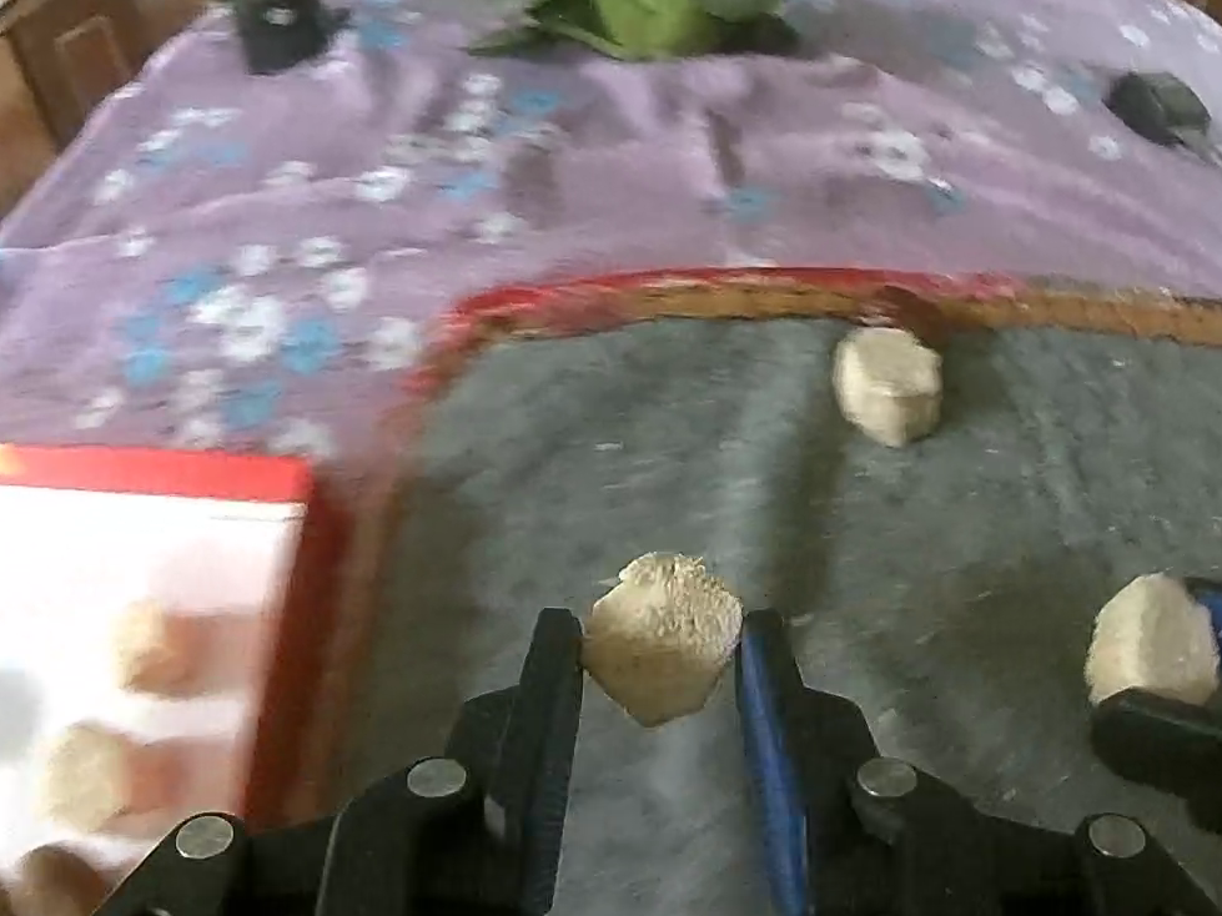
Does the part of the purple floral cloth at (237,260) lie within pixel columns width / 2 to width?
no

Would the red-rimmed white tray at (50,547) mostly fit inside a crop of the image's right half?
no

